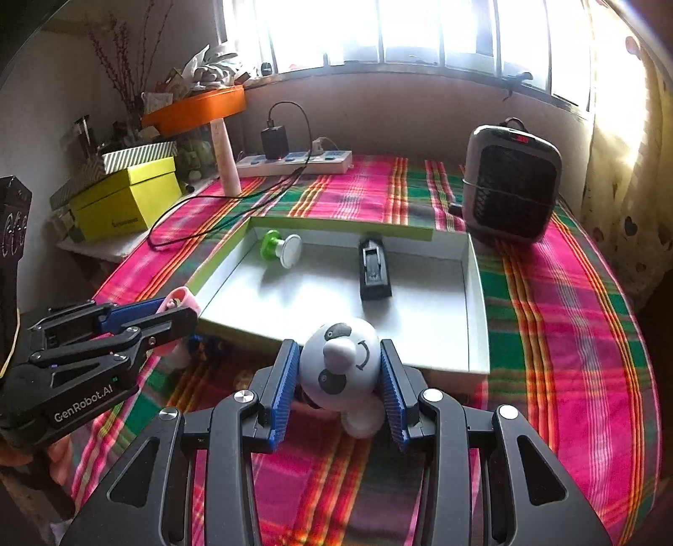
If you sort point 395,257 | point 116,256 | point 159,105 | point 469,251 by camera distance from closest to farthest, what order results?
point 469,251 < point 395,257 < point 116,256 < point 159,105

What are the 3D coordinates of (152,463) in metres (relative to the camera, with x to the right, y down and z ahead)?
(-0.053, 0.053, 0.047)

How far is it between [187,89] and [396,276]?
594mm

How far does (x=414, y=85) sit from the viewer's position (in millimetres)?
435

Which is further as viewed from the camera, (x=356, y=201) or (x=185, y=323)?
(x=356, y=201)

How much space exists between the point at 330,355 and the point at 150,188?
1.634 ft

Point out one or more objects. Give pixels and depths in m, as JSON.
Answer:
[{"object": "white panda toy", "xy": [342, 361], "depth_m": 0.103}]

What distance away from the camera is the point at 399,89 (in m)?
0.453

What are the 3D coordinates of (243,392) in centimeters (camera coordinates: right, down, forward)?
(-3.1, 3.8, 7.9)

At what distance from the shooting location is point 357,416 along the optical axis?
0.139 metres

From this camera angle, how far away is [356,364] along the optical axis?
0.338 ft

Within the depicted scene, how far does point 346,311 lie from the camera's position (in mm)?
215

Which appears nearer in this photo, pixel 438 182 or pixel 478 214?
pixel 478 214

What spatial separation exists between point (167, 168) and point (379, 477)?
599 mm

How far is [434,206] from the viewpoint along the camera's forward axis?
336mm

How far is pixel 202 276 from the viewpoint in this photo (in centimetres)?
22.7

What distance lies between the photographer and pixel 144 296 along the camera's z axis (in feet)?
0.844

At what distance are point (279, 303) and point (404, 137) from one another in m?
0.509
